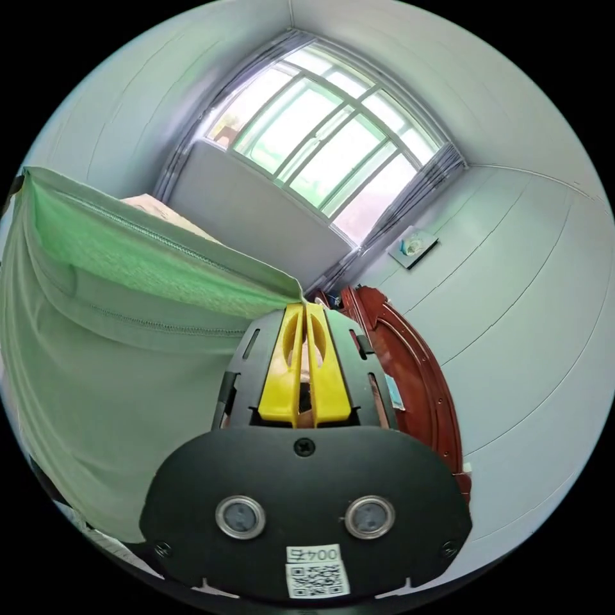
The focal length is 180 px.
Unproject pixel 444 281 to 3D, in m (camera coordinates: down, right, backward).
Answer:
(-0.260, 1.116, -1.199)

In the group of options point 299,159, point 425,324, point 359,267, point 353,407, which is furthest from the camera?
point 359,267

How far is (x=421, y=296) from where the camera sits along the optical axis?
1369mm

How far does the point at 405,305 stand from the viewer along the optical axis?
1.50 metres

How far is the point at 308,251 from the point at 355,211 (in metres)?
0.83

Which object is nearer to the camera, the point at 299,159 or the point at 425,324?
the point at 425,324

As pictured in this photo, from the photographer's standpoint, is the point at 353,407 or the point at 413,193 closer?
the point at 353,407

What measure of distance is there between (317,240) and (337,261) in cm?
40.7

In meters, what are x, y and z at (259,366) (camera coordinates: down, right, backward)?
(0.023, -0.022, -0.075)

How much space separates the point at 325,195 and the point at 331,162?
1.444 ft

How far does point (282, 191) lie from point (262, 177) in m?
0.31

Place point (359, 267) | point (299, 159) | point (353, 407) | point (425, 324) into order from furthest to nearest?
point (359, 267) > point (299, 159) > point (425, 324) > point (353, 407)

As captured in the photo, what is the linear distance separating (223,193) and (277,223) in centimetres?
80.9

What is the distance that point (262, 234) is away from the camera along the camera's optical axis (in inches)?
84.45

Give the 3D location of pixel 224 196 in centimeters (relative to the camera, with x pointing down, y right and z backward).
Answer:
(-146.3, -106.0, -180.6)

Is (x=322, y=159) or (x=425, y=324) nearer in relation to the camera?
(x=425, y=324)

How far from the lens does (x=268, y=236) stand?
7.094ft

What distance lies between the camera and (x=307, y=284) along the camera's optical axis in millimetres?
2569

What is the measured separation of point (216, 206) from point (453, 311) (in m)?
2.75

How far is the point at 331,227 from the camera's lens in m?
2.15

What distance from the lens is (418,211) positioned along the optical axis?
1.75 meters

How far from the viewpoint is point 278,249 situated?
89.42 inches

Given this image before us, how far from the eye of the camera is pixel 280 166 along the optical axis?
171.4cm
